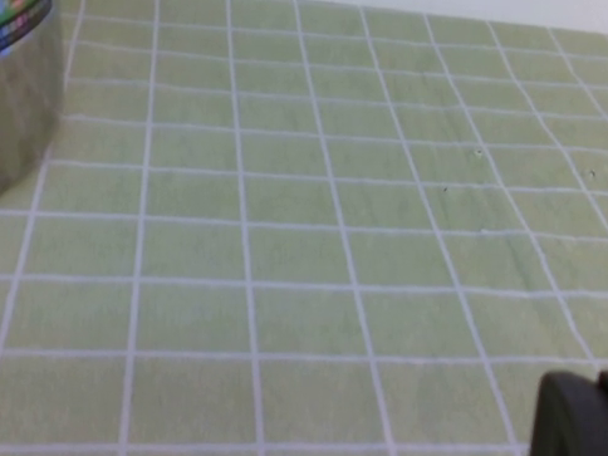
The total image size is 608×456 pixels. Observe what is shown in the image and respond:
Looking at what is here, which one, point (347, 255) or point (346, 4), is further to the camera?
point (346, 4)

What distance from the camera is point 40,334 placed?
306 millimetres

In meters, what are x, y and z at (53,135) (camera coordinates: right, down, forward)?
(-0.129, -0.048, 0.393)

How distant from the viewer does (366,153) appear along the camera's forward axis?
1.461ft

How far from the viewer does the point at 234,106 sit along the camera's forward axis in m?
0.458

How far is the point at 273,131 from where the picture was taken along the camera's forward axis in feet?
1.463

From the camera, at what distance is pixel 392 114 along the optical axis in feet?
1.584

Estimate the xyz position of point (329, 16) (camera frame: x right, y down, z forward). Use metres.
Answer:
(0.019, -0.158, 0.570)

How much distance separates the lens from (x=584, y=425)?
9.8cm

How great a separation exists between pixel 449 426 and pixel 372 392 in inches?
1.30

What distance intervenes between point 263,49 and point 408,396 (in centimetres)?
28.5

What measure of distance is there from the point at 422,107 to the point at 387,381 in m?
0.230

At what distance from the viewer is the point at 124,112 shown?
43.3 cm

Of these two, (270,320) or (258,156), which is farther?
(258,156)

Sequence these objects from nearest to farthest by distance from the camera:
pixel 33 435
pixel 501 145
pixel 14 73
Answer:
1. pixel 33 435
2. pixel 14 73
3. pixel 501 145

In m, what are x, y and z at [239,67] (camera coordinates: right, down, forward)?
(-0.042, -0.104, 0.493)

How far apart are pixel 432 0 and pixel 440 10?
0.037 feet

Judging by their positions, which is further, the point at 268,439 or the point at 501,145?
the point at 501,145

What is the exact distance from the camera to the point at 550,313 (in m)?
0.370

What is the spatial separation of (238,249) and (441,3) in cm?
32.9

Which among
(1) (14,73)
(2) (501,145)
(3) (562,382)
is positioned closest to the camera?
(3) (562,382)

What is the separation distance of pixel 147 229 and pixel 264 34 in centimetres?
22.1

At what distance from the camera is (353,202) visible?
1.338 ft
